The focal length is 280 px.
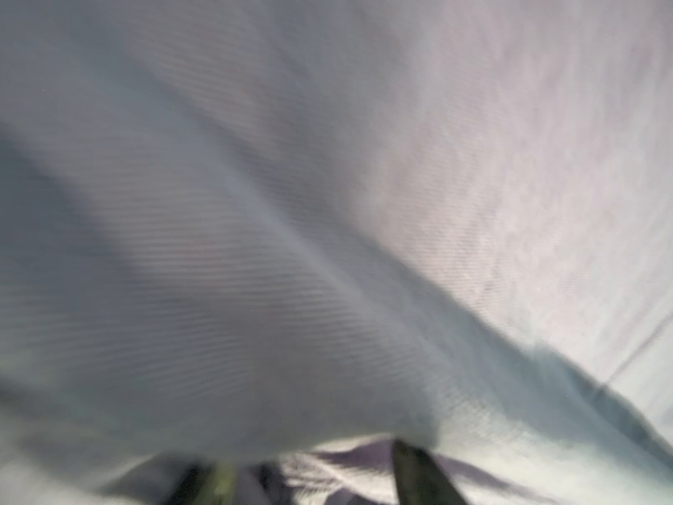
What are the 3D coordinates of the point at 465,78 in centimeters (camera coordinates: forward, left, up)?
(8.8, -3.6, 4.6)

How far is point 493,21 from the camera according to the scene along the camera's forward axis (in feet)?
0.280

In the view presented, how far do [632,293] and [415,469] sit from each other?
0.179 metres

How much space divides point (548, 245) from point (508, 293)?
0.024 m

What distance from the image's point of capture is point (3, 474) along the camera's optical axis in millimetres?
68

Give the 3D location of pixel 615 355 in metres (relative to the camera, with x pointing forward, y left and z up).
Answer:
(0.195, -0.179, -0.063)

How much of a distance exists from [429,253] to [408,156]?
0.034 m

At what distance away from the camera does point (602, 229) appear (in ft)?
0.454

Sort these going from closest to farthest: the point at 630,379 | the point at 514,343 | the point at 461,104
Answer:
the point at 461,104 < the point at 514,343 < the point at 630,379

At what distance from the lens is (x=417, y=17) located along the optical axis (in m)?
0.077

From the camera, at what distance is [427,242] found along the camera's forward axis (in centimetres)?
10.3

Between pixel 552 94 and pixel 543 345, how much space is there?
0.115 m

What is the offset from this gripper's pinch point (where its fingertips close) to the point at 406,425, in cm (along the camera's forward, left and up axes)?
(1.3, -3.4, -0.3)

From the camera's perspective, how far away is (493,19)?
0.085 metres

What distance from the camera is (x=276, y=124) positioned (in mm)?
73

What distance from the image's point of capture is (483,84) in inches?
3.56

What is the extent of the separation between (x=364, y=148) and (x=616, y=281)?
163 mm

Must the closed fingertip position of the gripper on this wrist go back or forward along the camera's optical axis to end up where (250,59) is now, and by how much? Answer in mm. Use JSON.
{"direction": "back", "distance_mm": 24}

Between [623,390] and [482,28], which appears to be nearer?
[482,28]

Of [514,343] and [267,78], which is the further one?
[514,343]

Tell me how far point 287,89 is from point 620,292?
0.199m

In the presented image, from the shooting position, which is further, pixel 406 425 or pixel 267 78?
pixel 406 425

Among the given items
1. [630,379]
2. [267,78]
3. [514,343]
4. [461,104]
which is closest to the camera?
[267,78]

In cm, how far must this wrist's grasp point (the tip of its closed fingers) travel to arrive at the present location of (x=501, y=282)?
9.6

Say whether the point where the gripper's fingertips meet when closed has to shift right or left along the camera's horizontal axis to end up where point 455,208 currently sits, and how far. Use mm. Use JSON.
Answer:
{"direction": "right", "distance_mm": 49}

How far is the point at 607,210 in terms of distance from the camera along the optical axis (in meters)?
0.134

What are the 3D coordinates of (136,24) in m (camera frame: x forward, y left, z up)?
(0.057, 0.041, 0.043)
